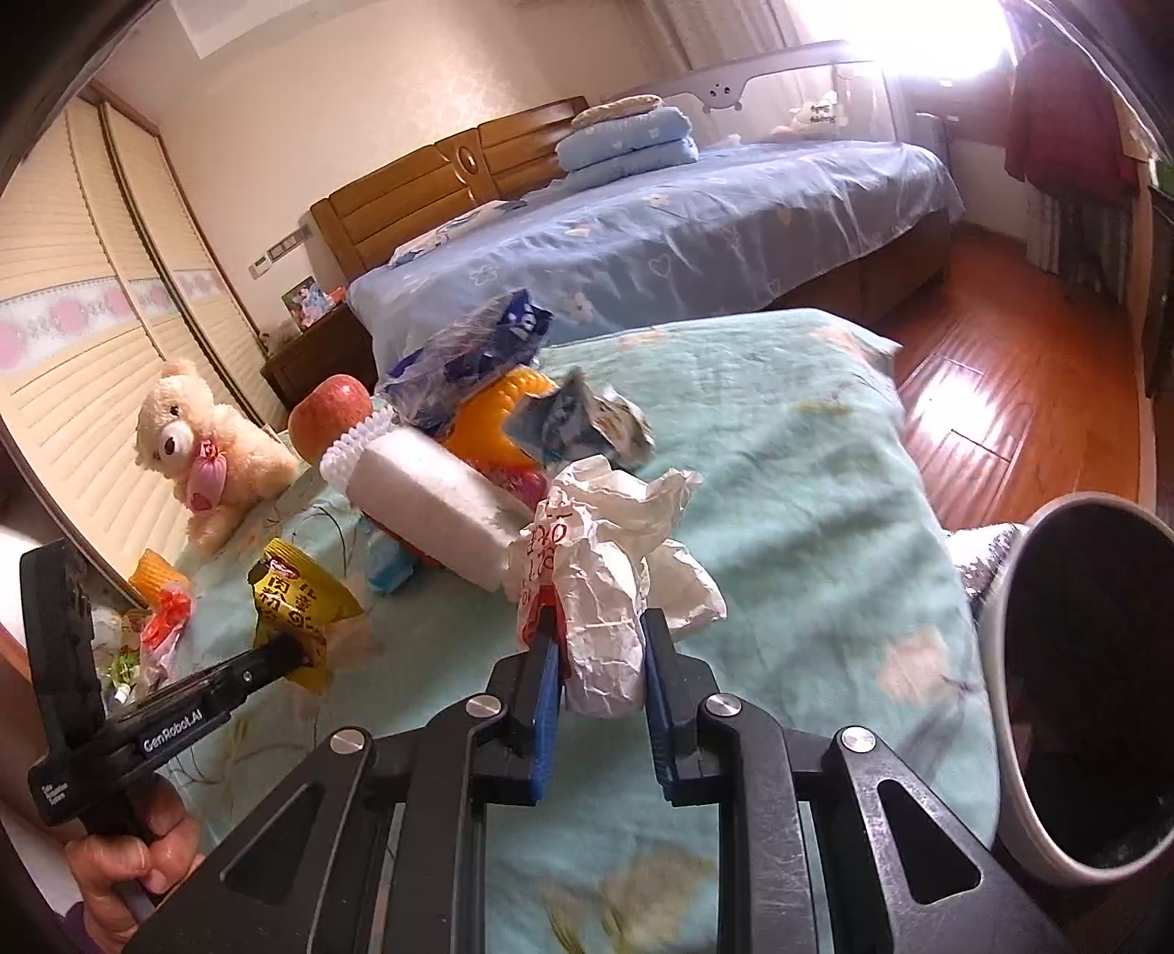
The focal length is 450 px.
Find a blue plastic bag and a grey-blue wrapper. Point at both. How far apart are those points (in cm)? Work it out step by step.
Blue plastic bag: pixel (470, 357), depth ≈ 21.0 cm
Grey-blue wrapper: pixel (580, 423), depth ≈ 20.9 cm
Difference across the image ≈ 6.5 cm
Depth difference = 21.0 − 20.9 = 0.1 cm
Distance = √(difference across the image² + depth difference²) = √(6.5² + 0.1²) = 6.5 cm
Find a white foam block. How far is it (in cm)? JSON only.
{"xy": [434, 503], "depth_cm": 17.7}
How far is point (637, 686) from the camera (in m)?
0.10
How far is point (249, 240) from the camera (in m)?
1.54
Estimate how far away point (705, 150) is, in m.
1.60
